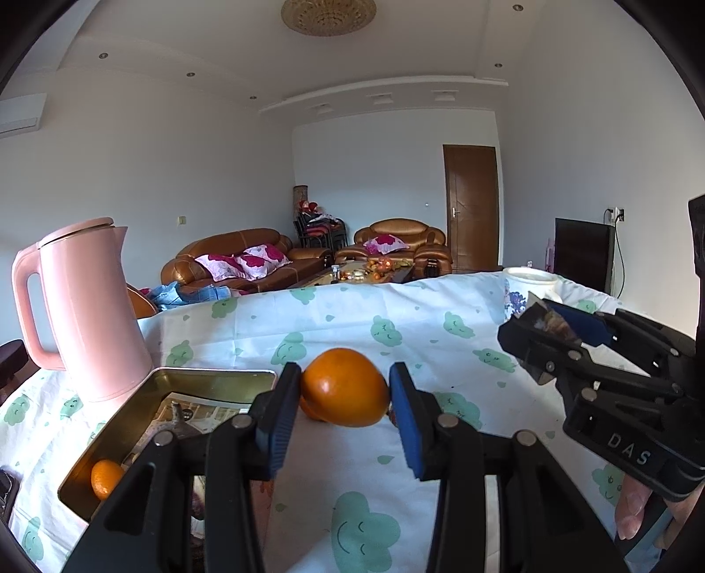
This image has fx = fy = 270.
Prompt: Tell me the width of the large orange fruit located at [343, 390] in the real world. In inches, please.
Response: Roughly 1.4 in

Prompt: What's the z-distance of the white mug from the camera (inches)?
Response: Roughly 13.3 in

Prompt: Report the depth value at the white cloth. In inches, please.
Response: Roughly 16.5 in

Prompt: how far is it the white mug located at [520, 279] to the white cloth located at [436, 325]
In inches, please.
Response: Roughly 6.1 in

